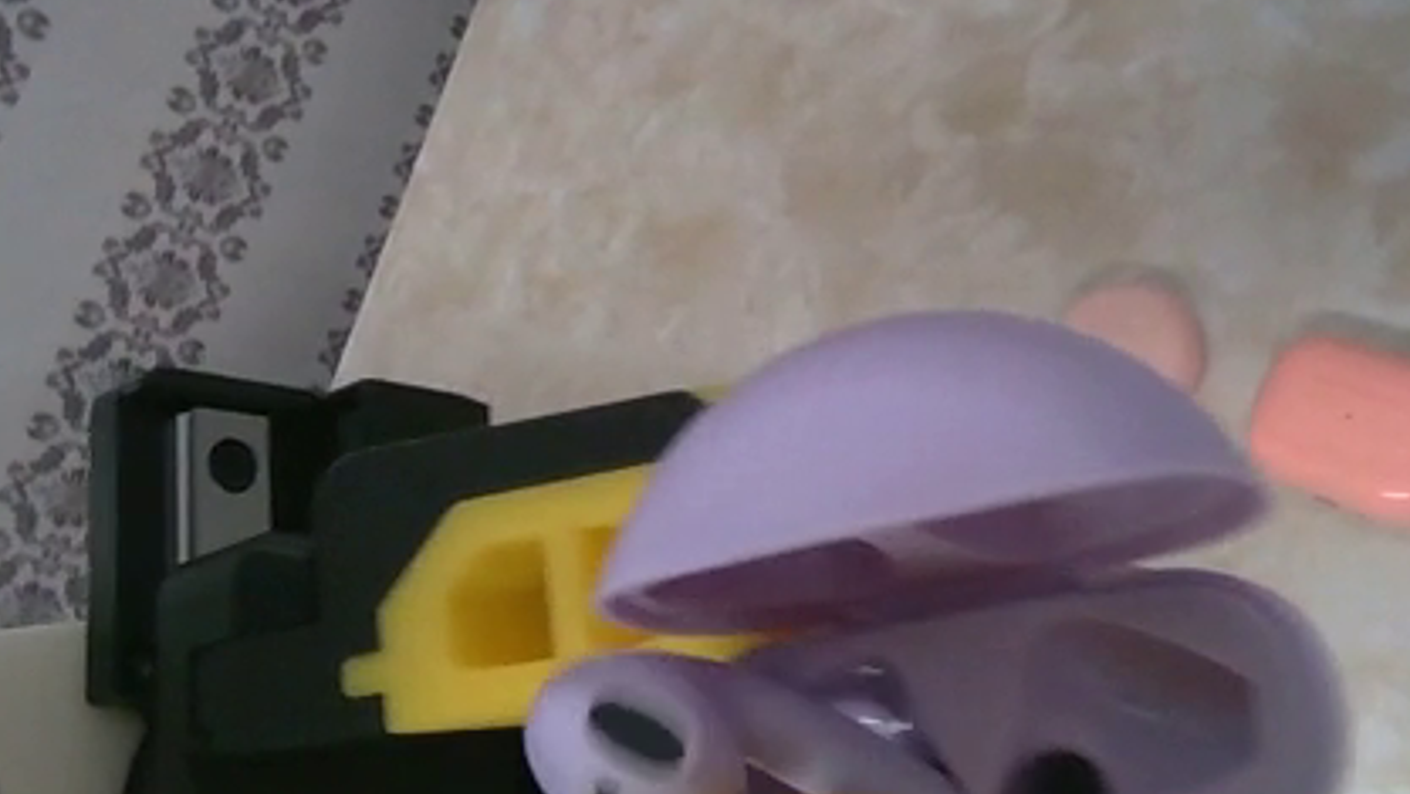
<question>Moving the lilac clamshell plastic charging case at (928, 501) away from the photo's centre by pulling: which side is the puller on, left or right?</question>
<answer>right</answer>
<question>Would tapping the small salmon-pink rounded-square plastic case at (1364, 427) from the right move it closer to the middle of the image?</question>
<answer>yes</answer>
